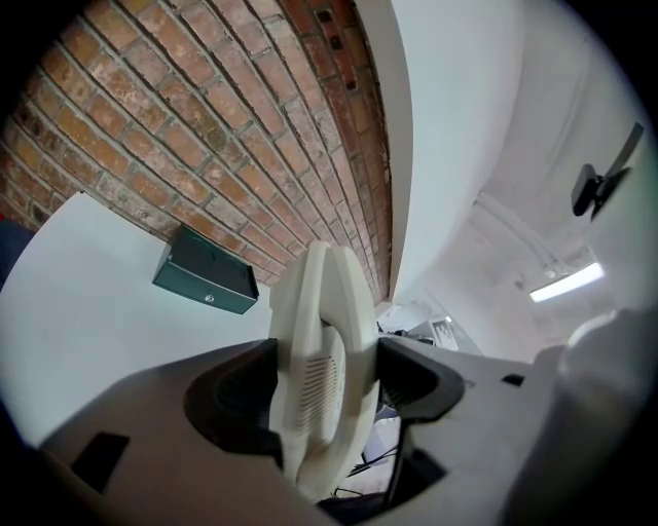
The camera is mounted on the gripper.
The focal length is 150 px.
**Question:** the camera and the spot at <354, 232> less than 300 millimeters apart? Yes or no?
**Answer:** no

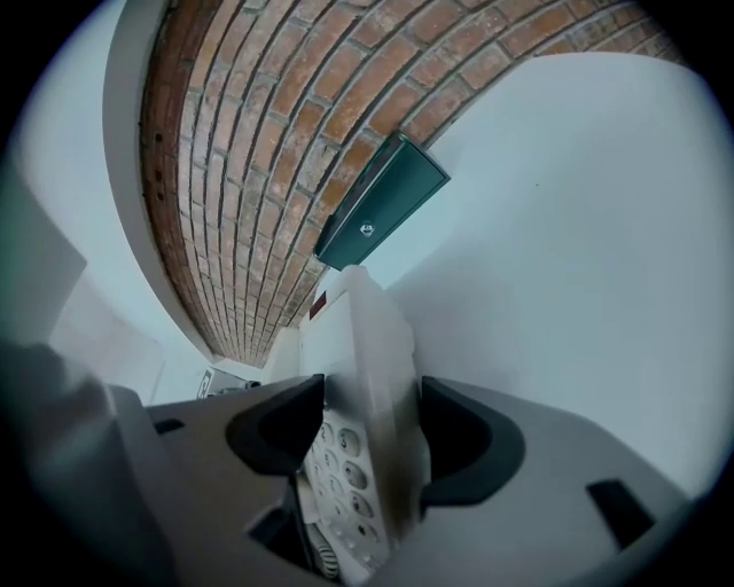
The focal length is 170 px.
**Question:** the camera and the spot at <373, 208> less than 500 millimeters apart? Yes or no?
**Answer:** yes

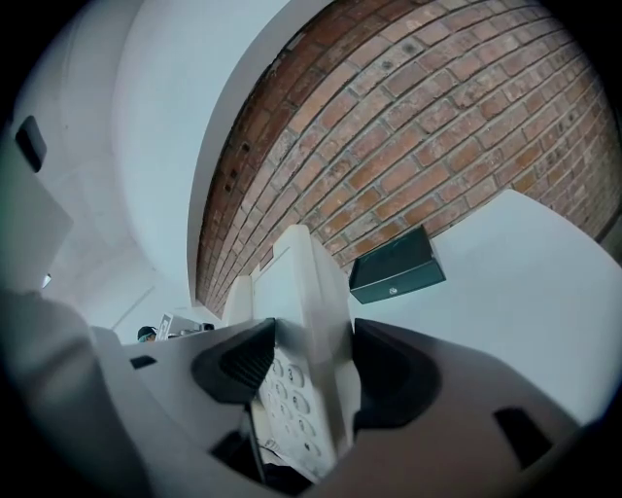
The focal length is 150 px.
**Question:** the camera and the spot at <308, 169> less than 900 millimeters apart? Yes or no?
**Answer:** yes

